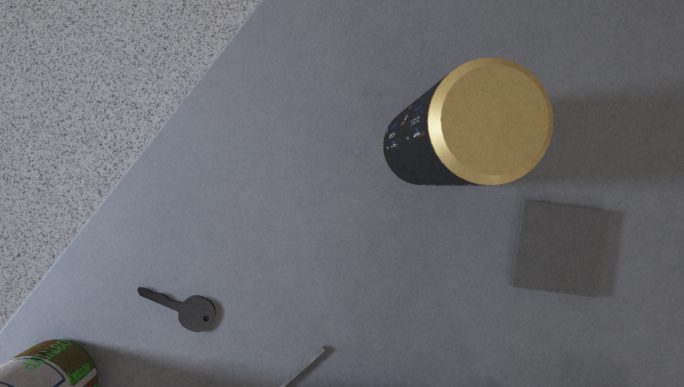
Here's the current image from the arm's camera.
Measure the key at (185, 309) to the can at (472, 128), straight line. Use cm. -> Estimated: 22.5 cm.
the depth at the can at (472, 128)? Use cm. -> Estimated at 19.5 cm.
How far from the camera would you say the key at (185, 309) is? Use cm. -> 31.8 cm, roughly.
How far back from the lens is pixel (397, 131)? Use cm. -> It's about 27.1 cm away.
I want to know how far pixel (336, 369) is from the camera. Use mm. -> Looks like 329 mm.
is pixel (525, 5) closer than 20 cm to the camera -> Nope
